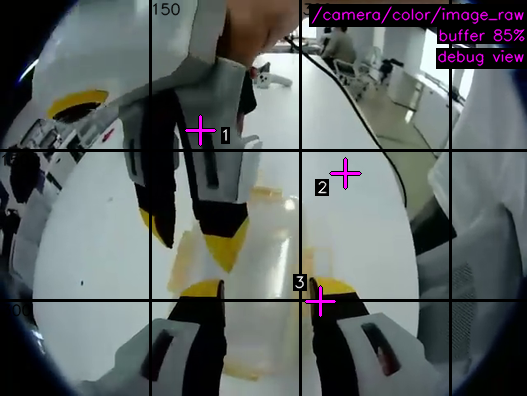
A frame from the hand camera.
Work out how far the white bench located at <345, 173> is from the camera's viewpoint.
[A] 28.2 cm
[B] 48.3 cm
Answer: [A]
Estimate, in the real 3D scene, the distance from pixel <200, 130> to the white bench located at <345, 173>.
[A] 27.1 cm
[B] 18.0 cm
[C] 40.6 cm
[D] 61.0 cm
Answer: [A]
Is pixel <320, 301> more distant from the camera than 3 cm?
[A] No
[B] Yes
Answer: [B]
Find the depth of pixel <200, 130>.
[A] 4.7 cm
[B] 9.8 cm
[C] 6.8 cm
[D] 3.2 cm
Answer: [C]
